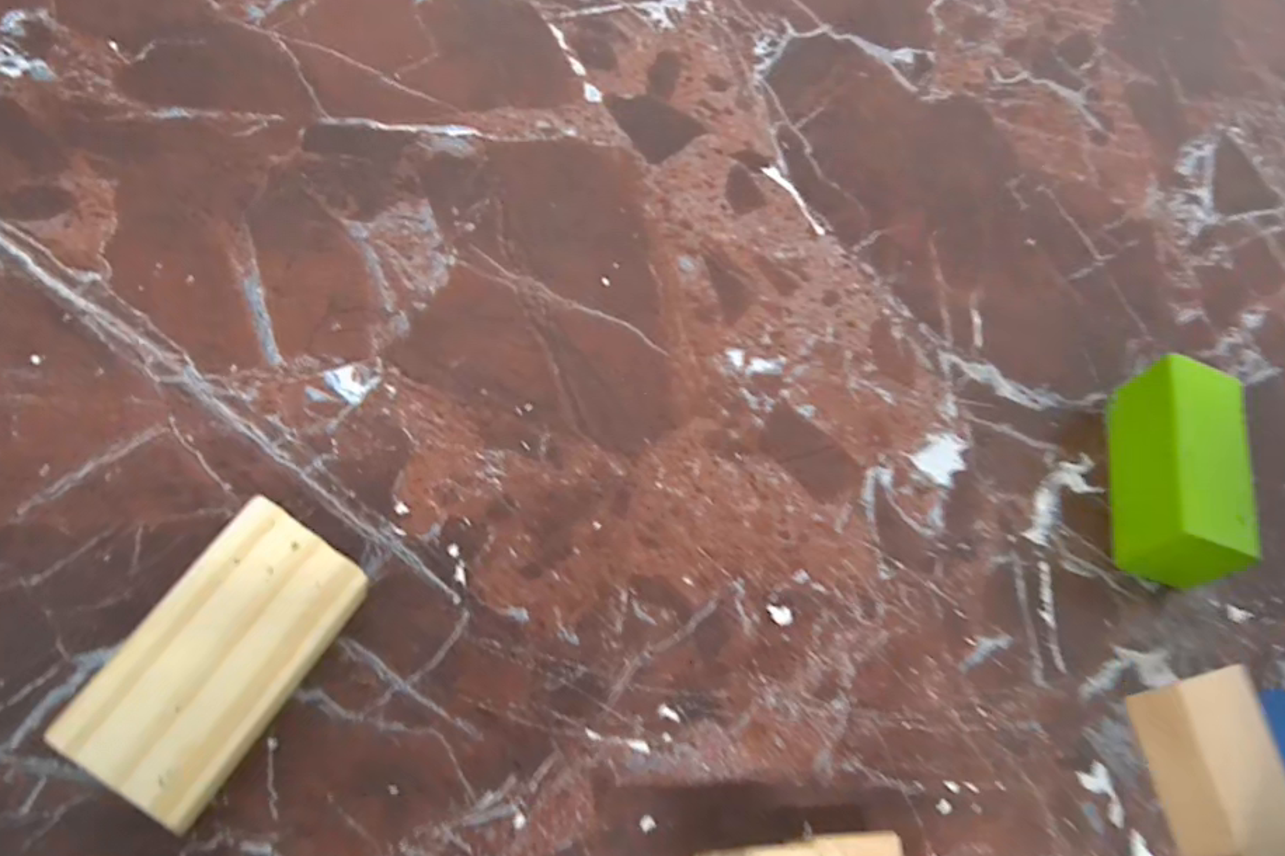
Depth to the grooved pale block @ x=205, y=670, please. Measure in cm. 19.0 cm
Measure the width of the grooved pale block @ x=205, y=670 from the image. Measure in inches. 1.2 in
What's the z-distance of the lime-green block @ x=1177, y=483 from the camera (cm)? 28.8 cm
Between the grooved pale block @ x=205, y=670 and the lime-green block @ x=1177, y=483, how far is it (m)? 0.270 m
